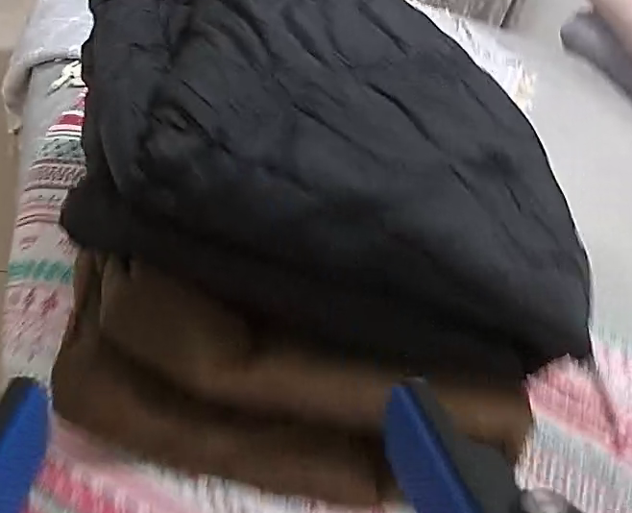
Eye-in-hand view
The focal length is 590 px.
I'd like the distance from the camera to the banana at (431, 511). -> The camera can't see the banana from here.
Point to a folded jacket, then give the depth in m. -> (326, 173), 0.255 m
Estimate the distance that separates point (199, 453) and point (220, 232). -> 0.108 m
